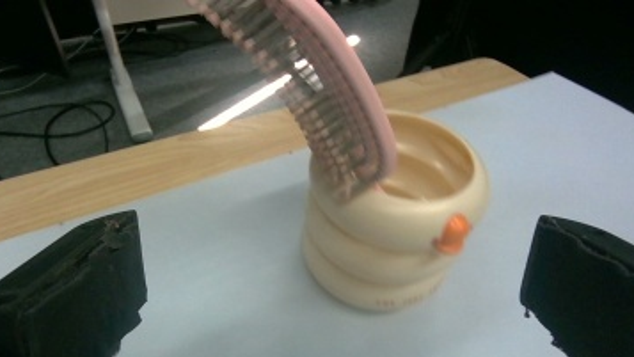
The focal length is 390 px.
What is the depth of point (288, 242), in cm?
29.3
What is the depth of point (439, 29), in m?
1.35
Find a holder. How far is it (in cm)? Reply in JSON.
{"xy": [396, 235], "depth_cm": 19.4}
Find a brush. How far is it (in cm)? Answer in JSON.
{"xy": [324, 84], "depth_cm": 14.6}
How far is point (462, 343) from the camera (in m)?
0.25
